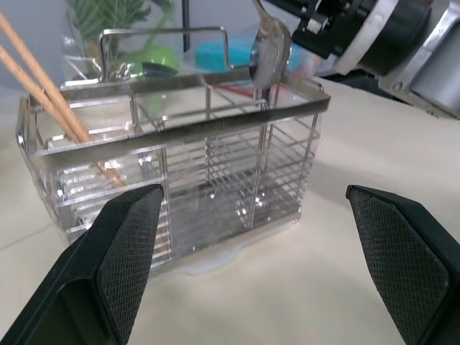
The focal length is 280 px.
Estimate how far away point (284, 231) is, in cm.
28.8
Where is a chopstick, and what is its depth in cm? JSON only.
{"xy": [52, 100], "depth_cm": 18.3}
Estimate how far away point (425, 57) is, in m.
0.164
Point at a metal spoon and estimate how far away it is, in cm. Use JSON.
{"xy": [264, 55], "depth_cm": 21.2}
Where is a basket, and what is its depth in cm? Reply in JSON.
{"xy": [256, 146], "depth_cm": 22.4}
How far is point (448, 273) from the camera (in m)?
0.056
